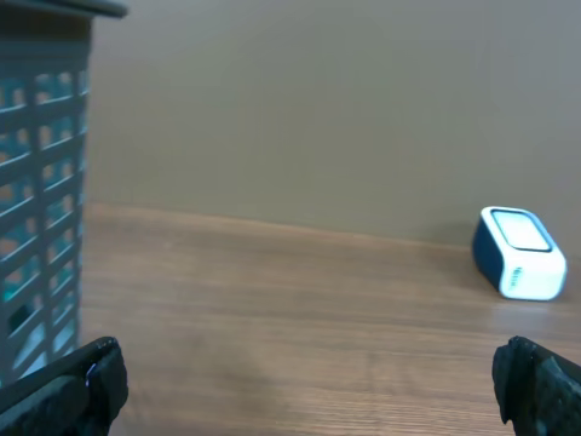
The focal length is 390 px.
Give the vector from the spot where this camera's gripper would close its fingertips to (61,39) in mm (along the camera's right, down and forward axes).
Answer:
(-110, -115, 90)

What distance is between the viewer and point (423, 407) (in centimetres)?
33.0

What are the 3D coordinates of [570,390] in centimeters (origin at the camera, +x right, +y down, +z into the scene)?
(5.2, 3.2, 6.9)

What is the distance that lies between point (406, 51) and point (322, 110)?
0.141 metres

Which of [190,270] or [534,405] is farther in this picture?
[190,270]

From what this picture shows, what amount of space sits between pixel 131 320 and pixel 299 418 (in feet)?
0.637

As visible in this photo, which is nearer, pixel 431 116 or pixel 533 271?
pixel 533 271

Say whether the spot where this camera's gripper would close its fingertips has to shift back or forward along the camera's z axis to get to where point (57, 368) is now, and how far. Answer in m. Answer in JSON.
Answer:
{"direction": "back", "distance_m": 0.017}

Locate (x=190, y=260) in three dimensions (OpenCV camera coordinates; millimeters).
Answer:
(-127, 55, 511)

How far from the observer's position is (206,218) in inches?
24.74

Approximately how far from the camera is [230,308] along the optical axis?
1.413 ft

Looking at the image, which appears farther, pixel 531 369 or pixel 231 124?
pixel 231 124

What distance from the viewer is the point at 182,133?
59.3 centimetres

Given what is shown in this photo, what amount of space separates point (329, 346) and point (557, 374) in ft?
1.086

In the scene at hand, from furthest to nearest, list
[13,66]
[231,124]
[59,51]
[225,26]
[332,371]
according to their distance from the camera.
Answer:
[231,124], [225,26], [332,371], [59,51], [13,66]

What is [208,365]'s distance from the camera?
0.353 metres

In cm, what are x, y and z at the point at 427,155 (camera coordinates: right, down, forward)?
(21.1, -9.6, 58.9)

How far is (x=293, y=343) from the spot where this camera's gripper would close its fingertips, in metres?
0.308

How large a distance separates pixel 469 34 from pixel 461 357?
1.382ft

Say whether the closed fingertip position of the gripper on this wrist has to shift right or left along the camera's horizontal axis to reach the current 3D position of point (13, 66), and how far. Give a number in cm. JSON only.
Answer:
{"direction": "left", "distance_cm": 11.3}

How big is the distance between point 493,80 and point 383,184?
215 mm

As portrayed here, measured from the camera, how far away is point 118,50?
21.63 inches

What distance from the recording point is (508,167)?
590 mm

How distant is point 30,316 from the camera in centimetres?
20.3

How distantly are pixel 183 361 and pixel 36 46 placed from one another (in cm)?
27.1

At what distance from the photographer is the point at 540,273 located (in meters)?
0.488

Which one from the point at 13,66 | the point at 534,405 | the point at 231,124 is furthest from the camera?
the point at 231,124
